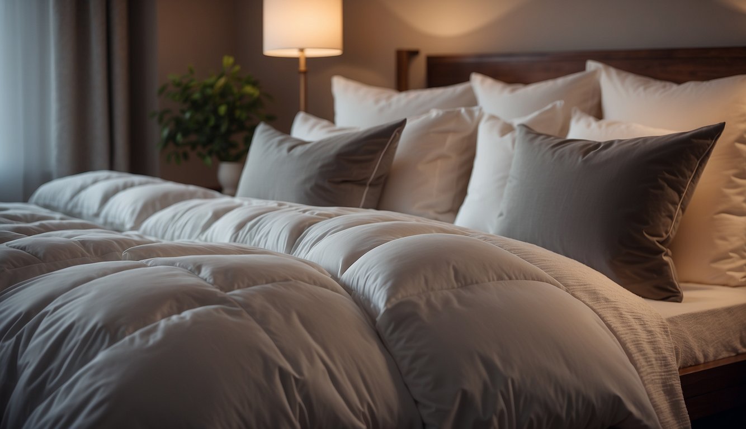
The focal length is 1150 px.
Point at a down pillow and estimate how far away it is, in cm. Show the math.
Pixel: (607, 202)
Endpoints: (506, 195), (685, 206)
Apparent size = sqrt((685 - 506)**2 + (206 - 195)**2) = 179 px
True size ~ 46.2 cm
Distance = focal length * true size / apparent size = 1150 * 46.2 / 179 = 296.8 cm
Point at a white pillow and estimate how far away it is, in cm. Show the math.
Pixel: (419, 160)
Endpoints: (291, 133), (470, 171)
Apparent size = sqrt((470 - 291)**2 + (171 - 133)**2) = 183 px
True size ~ 59.2 cm
Distance = focal length * true size / apparent size = 1150 * 59.2 / 183 = 372.0 cm
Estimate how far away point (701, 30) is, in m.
3.77
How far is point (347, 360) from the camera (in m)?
2.26
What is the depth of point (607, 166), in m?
2.98
